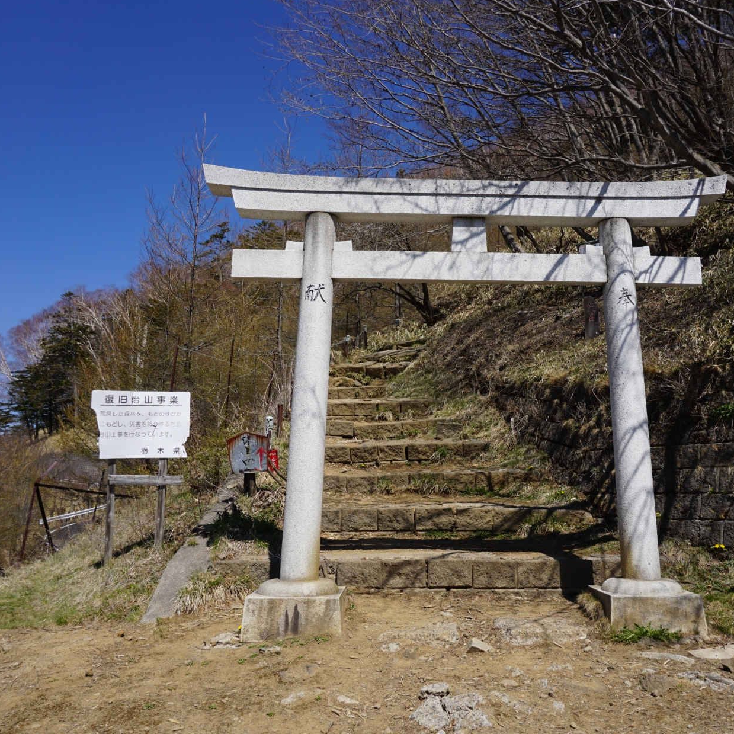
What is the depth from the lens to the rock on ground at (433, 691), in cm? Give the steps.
Edges: (418, 692), (449, 688)
Actual size across the view: about 17.8 cm
Apparent size = sqrt((449 - 418)^2 + (692 - 688)^2) = 31 px
Focal length: about 620 px
Distance = focal length * actual size / apparent size = 620 * 17.8 / 31 = 356.0 cm
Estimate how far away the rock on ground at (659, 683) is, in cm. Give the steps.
Edges: (641, 677), (676, 685)
Actual size across the view: about 21.0 cm
Apparent size = sqrt((676 - 641)^2 + (685 - 677)^2) = 36 px
Distance = focal length * actual size / apparent size = 620 * 21.0 / 36 = 361.7 cm
